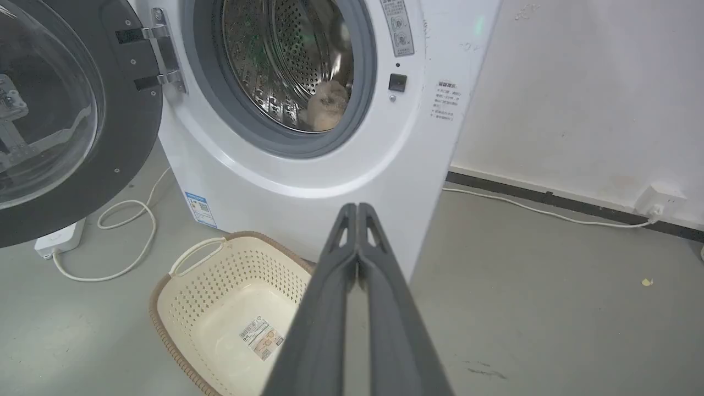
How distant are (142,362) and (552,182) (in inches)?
47.60

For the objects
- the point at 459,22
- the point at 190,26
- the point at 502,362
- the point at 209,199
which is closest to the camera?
the point at 459,22

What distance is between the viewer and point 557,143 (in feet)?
2.639

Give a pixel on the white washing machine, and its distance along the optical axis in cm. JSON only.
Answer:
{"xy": [308, 181], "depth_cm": 53.5}

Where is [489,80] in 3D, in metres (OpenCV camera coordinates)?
(0.408, -0.340, 0.774)

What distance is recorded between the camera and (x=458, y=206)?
0.914 meters

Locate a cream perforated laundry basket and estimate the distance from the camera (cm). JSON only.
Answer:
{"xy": [182, 291], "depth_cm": 52.0}

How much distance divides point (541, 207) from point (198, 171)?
105.6 centimetres

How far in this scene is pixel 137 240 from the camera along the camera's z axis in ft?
2.462

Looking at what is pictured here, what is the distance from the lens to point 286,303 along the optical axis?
0.615 m

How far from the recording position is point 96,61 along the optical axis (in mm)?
385

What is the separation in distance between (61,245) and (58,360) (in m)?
0.342

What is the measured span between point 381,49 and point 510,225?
746mm

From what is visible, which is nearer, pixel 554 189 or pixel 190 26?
pixel 190 26

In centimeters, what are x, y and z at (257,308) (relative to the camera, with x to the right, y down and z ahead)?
(-20.9, 25.6, 60.6)

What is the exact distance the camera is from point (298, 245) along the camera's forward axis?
2.141 ft

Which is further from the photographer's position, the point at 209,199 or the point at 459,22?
the point at 209,199

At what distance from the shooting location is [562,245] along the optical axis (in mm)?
795

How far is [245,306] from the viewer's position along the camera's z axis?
609mm
